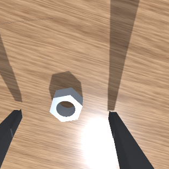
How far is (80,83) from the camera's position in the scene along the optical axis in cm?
14.4

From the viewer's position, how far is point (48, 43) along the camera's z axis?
128mm

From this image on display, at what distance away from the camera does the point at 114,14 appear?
0.117 m

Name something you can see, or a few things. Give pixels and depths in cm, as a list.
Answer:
- nut [65,111]: 15.1 cm

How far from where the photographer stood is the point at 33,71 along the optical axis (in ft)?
0.459

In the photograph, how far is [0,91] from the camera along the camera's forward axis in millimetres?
150

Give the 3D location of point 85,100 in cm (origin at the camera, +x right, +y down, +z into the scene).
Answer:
(0.1, 1.5, 15.2)

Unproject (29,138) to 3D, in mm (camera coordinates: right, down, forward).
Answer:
(-59, 58, 177)

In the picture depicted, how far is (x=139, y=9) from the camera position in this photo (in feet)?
0.379

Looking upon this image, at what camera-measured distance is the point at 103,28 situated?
0.122 m

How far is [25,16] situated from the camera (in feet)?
0.390
